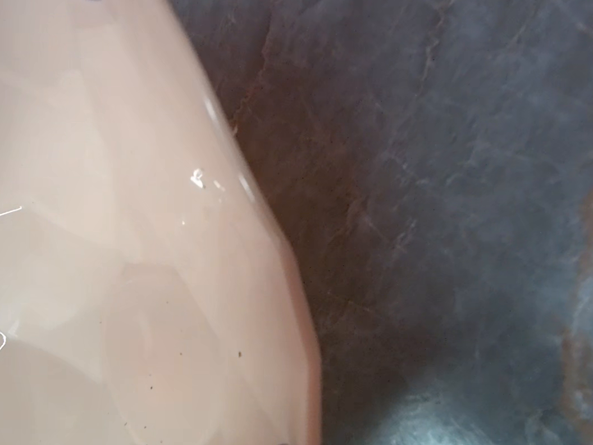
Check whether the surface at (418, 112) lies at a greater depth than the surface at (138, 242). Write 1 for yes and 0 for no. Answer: 0
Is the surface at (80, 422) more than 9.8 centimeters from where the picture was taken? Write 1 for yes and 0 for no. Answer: 1
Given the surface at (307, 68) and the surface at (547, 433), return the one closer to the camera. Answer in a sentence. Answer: Of the surface at (307, 68) and the surface at (547, 433), the camera is closer to the surface at (547, 433).
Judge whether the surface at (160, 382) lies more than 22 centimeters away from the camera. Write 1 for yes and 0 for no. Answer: 0
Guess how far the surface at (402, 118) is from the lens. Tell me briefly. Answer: The camera depth at the surface at (402, 118) is 12.3 centimeters.
